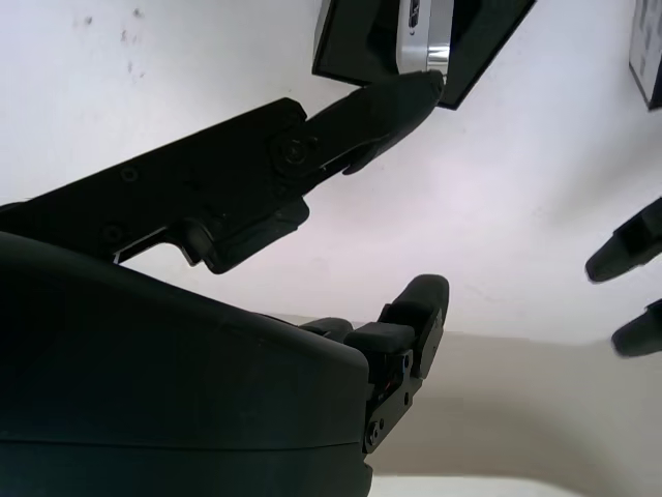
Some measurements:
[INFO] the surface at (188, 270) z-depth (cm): 55.2
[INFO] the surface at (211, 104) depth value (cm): 28.5
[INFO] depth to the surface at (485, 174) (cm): 34.6
